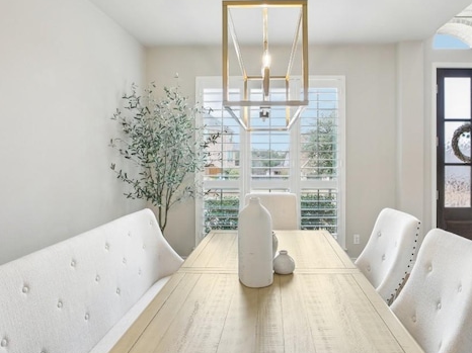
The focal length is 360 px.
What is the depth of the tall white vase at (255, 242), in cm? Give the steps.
Opposite edges: (254, 197), (256, 288)
Actual size ≈ 38.9 cm
Apparent size = √((256 − 254)² + (288 − 197)²) = 91 px
Distance = focal length × actual size ÷ apparent size = 360 × 38.9 ÷ 91 = 153.9 cm
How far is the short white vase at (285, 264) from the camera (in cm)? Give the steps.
Opposite edges: (284, 249), (284, 275)
Actual size ≈ 12.2 cm
Apparent size = 275 − 249 = 26 px
Distance = focal length × actual size ÷ apparent size = 360 × 12.2 ÷ 26 = 168.9 cm
